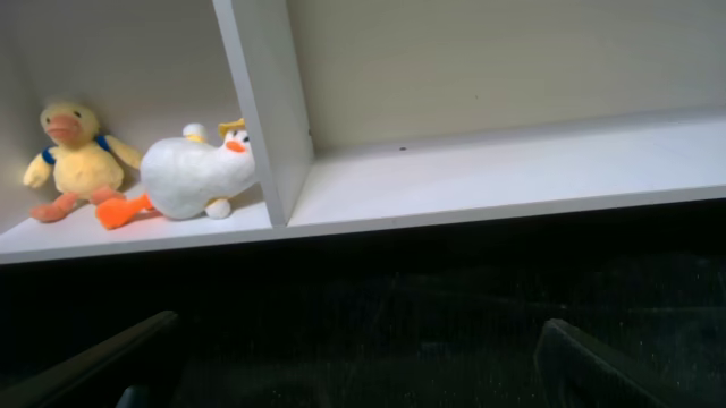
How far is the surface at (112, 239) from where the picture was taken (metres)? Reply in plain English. In camera coordinates, the surface at (112, 239) has a depth of 0.335 m.
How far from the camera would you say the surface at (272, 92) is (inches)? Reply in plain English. The estimated depth of the surface at (272, 92) from the camera is 12.9 in.
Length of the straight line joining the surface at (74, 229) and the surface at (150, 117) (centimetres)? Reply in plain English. Measured in 3D, the distance from the surface at (74, 229) to the surface at (150, 117) is 15.6 cm.
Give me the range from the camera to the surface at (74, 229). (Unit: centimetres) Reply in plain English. The estimated depth of the surface at (74, 229) from the camera is 36.4 cm.
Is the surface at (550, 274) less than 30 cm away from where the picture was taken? No.
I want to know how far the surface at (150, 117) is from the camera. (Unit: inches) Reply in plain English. In this image, the depth of the surface at (150, 117) is roughly 17.5 in.
